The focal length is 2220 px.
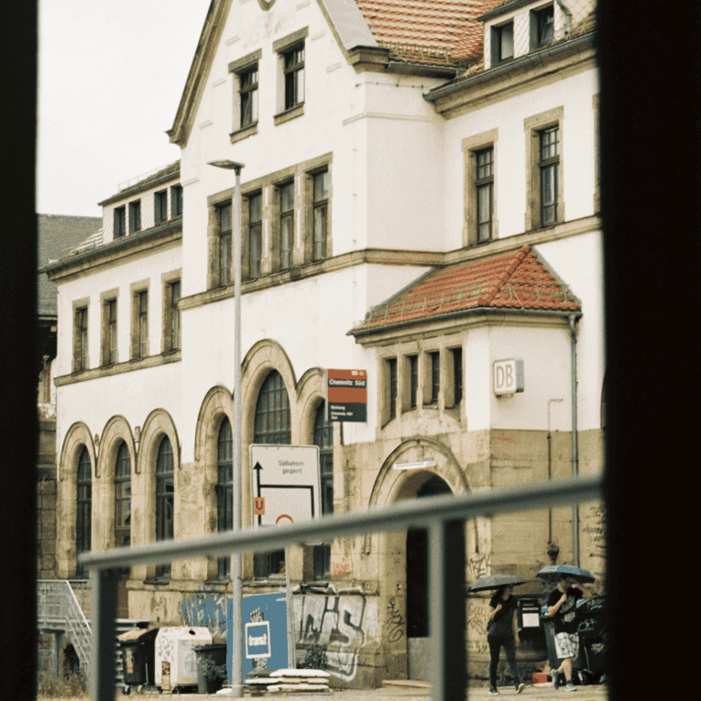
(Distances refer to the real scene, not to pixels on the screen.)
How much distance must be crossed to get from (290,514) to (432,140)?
45.1 feet

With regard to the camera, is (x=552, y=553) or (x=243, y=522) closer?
(x=552, y=553)

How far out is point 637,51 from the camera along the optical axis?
429cm

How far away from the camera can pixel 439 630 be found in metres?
5.07

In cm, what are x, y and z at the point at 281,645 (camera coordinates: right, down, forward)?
(-34, 145, 1097)

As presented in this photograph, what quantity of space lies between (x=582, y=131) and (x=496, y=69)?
3.20 m

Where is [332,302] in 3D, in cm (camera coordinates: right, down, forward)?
(-37, -97, 4490)

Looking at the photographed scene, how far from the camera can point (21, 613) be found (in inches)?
266

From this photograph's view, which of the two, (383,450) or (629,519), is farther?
(383,450)

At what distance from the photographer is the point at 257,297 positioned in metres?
48.1

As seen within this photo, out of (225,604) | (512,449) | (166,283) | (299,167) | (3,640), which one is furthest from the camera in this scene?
(166,283)

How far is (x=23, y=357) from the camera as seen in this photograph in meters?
6.82

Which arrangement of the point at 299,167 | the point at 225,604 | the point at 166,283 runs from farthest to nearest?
the point at 166,283 → the point at 299,167 → the point at 225,604

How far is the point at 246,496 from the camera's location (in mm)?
34358

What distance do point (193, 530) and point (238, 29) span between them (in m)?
11.6

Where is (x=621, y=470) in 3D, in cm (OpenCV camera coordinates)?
(52, 23, 423)

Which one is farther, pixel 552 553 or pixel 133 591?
pixel 552 553

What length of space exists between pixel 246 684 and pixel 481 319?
29.9 m

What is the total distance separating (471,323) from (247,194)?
10974mm

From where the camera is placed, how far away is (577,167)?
130ft

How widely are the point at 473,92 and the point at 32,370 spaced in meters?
36.8

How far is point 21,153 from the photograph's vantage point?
22.4 feet

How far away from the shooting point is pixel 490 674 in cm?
531
